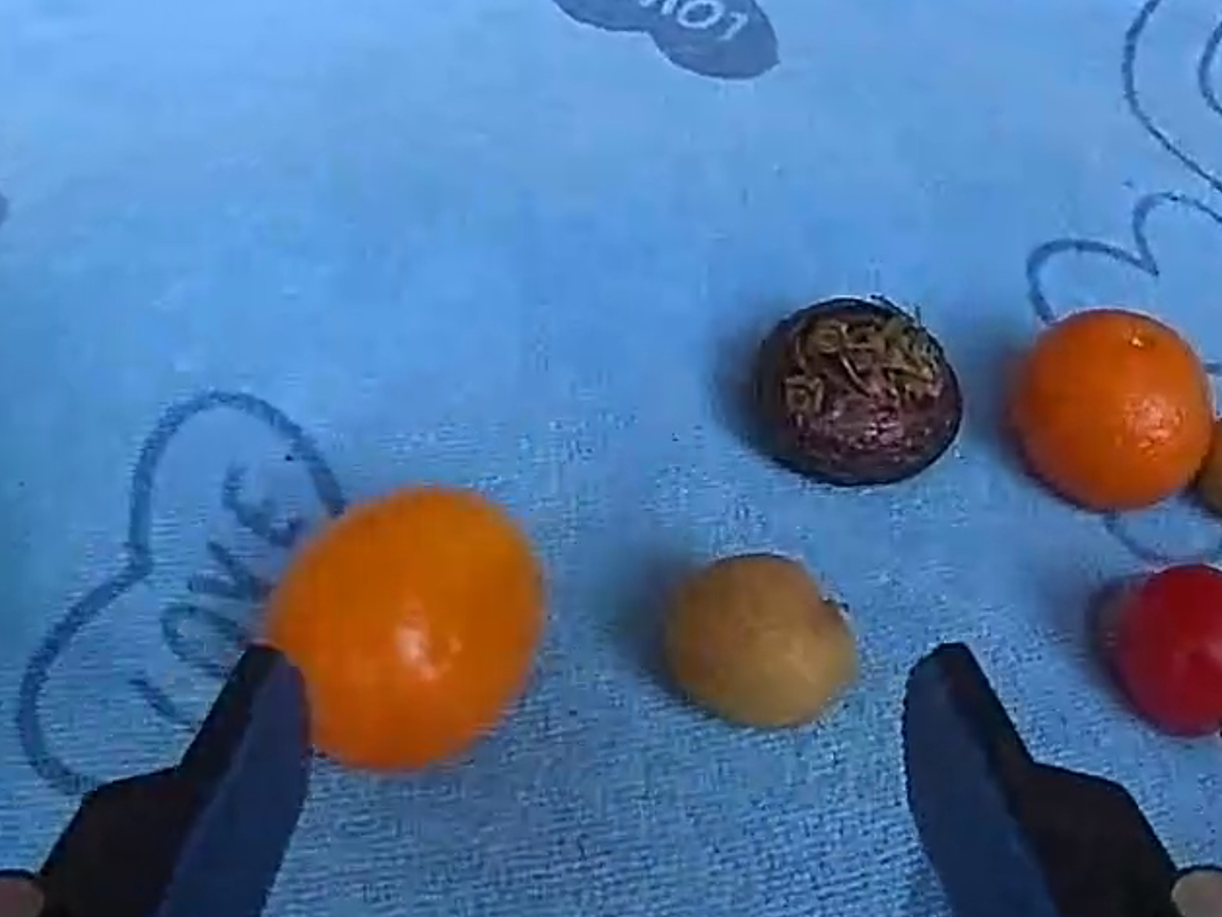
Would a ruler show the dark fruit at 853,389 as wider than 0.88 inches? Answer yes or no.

yes

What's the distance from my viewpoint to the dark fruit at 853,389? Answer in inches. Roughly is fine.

8

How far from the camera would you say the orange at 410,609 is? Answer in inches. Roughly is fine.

6

